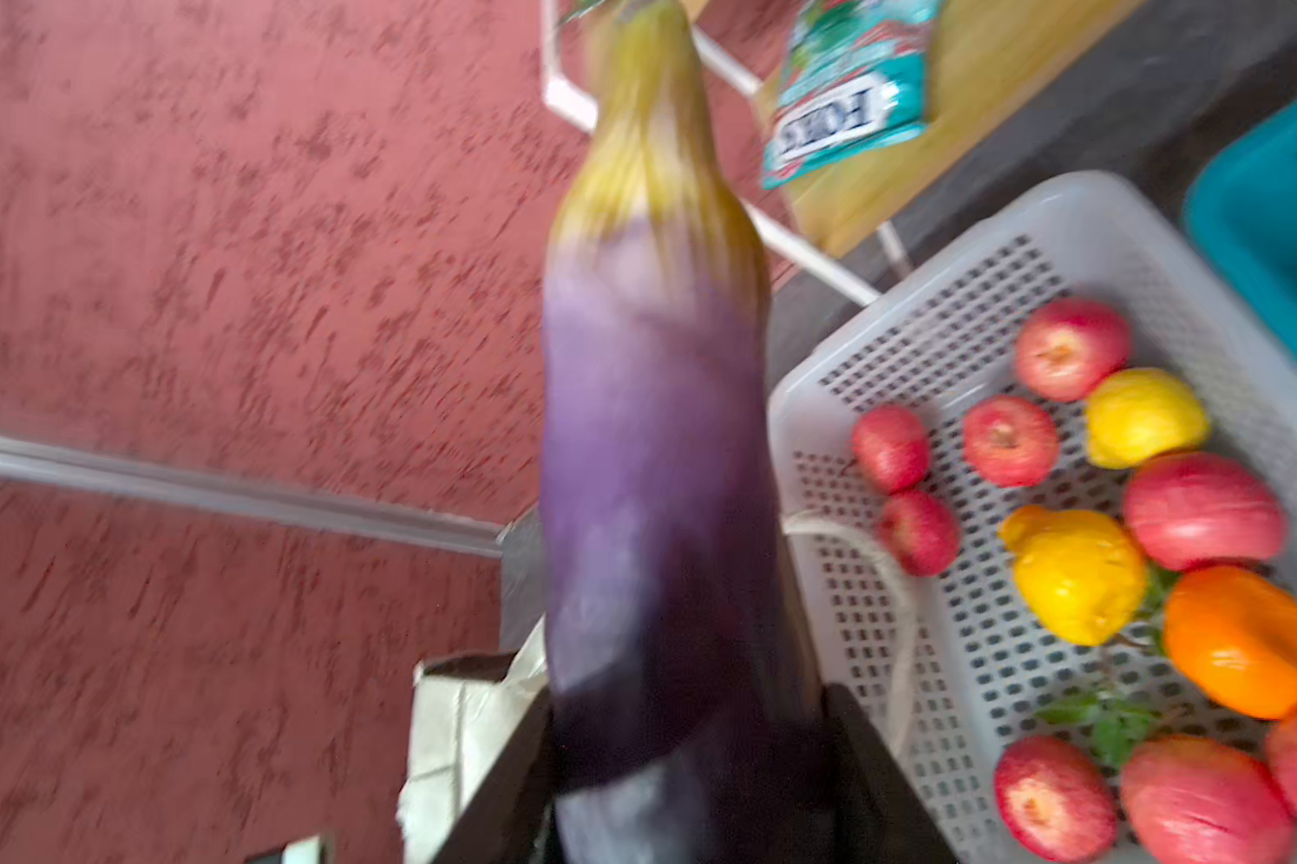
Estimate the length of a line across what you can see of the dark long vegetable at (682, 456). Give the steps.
True size ~ 3.0 cm
Edges: (543, 465), (766, 452)
Size in pixels = sqrt((766 - 543)**2 + (465 - 452)**2) = 223 px
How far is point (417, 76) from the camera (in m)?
0.450
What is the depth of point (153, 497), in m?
0.751
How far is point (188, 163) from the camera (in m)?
0.468
